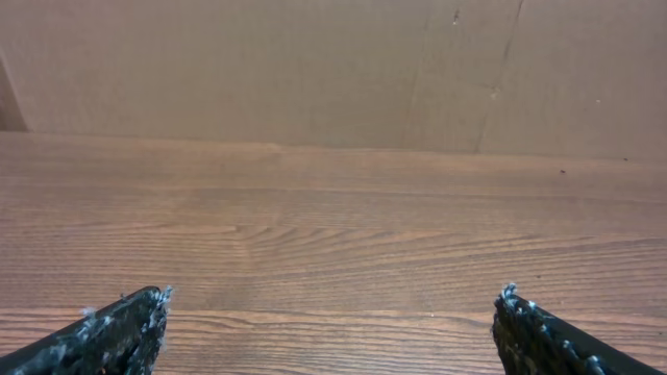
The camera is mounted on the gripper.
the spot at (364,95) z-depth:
58.0 cm.
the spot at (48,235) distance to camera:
36.1 cm.
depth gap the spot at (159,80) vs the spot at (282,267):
21.0 cm.
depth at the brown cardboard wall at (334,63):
55.1 cm.
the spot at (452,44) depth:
54.4 cm.
